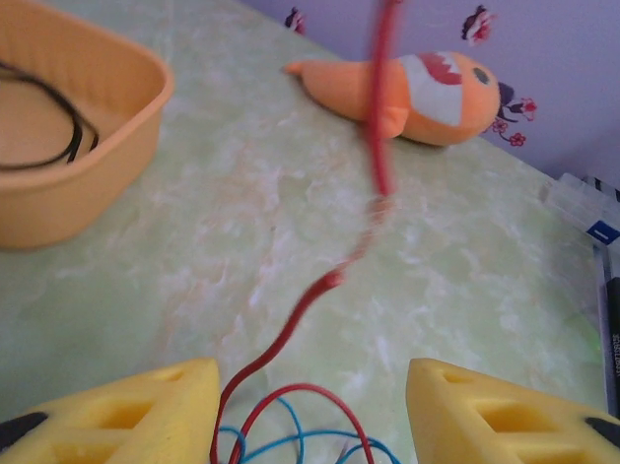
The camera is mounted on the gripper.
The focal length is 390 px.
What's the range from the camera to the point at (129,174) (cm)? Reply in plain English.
The camera depth at the point at (129,174) is 25.1 cm.
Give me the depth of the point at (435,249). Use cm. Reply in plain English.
Along the camera's viewing axis, the point at (435,249) is 32.9 cm out.
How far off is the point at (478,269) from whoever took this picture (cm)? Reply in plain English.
The point at (478,269) lies at roughly 33.1 cm from the camera.
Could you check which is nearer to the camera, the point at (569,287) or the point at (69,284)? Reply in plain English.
Looking at the point at (569,287) and the point at (69,284), the camera sits closer to the point at (69,284).
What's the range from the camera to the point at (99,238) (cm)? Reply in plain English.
By my estimate, the point at (99,238) is 23.8 cm from the camera.
